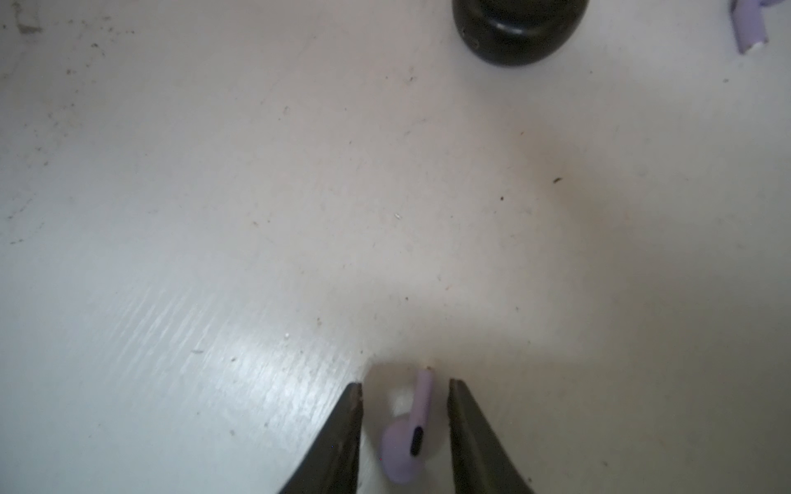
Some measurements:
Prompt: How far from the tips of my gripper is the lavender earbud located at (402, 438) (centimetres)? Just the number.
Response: 1.5

